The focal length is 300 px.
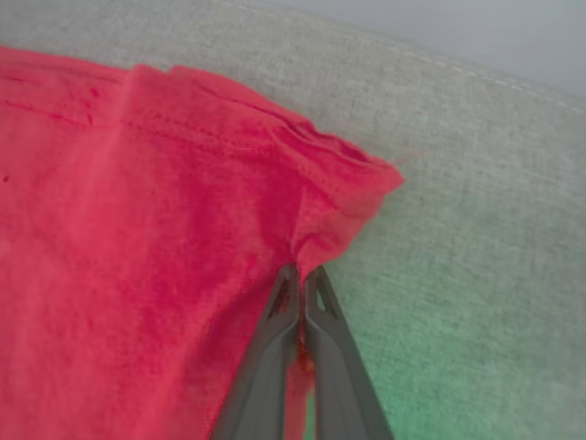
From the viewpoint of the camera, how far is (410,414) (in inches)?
4.55

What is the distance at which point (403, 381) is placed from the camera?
4.60 inches

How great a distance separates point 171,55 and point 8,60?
3.31 inches

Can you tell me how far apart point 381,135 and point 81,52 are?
160mm

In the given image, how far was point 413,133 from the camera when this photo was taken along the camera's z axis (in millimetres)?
140

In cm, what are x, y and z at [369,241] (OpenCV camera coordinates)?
(3.3, 0.9, 13.1)

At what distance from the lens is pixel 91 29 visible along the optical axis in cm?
15.6

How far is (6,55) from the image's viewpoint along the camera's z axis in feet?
0.483

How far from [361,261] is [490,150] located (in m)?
0.076

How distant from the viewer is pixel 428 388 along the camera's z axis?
0.383ft

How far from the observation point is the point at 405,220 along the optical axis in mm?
132

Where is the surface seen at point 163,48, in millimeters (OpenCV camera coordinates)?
(-67, -88, 154)

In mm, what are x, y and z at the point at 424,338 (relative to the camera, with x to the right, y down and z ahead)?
(51, 46, 116)

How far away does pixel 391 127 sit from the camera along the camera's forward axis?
141 millimetres

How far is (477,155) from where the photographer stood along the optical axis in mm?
132

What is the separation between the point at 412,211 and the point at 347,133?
4.8 cm
